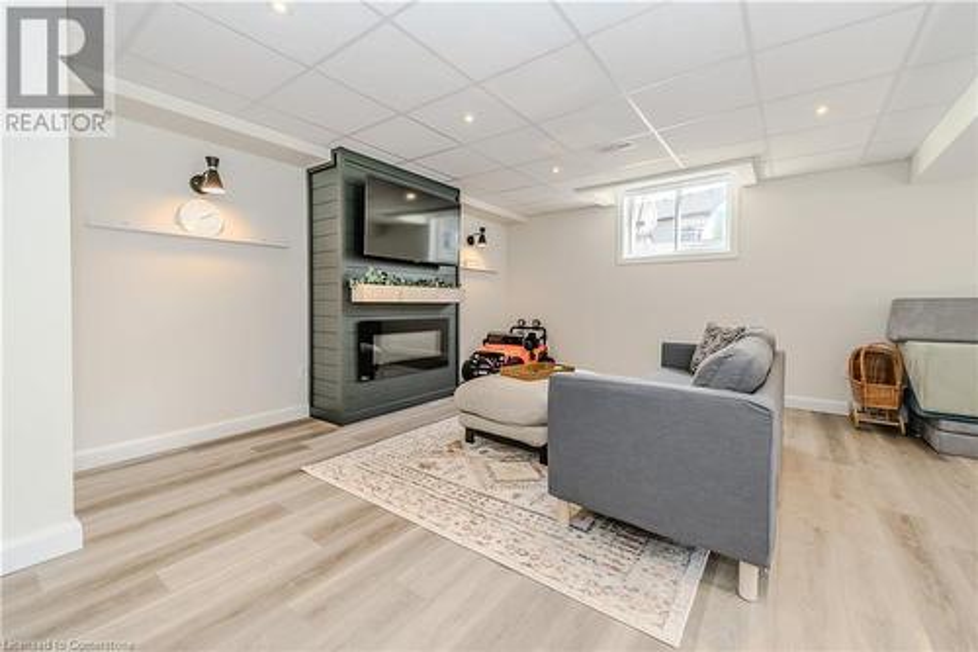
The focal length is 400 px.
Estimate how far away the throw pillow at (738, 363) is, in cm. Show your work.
Edges: (699, 364), (773, 364)
Real size ≈ 31.0 cm
Size in pixels = 773 − 699 = 74 px
Distance from the camera = focal length × real size / size in pixels = 400 × 31.0 / 74 = 167.6 cm
